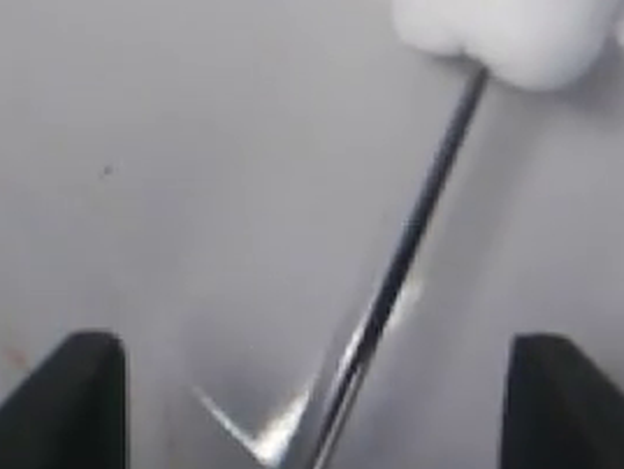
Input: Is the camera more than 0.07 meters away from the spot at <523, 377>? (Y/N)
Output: Y
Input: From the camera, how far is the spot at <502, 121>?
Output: 0.128 meters
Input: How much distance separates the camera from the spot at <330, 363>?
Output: 0.142 meters
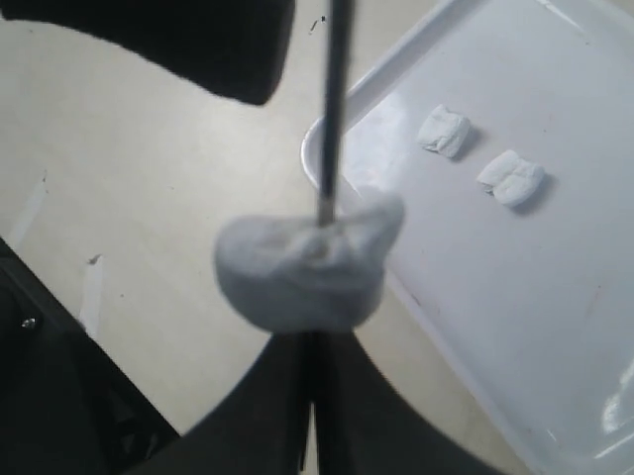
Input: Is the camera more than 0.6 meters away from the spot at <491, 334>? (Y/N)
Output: N
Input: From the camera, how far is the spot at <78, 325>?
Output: 0.392 meters
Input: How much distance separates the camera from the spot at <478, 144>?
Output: 0.289 meters
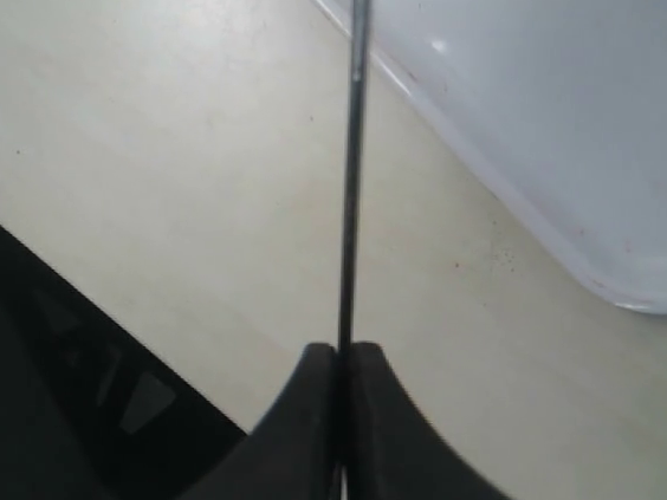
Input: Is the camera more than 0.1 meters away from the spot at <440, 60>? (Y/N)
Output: Y
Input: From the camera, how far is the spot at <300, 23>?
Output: 0.249 meters
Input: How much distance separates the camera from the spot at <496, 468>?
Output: 0.215 meters
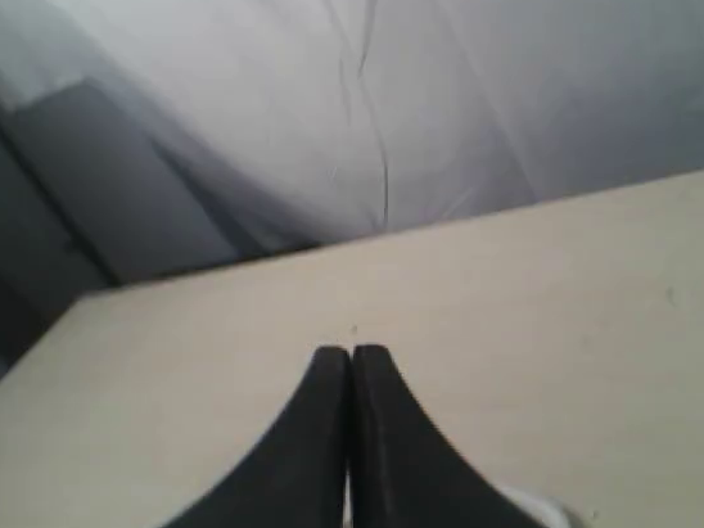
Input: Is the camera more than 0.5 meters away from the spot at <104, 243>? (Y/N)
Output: Y
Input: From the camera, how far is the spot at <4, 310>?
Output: 1.319 meters
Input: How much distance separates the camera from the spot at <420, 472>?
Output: 0.077 meters
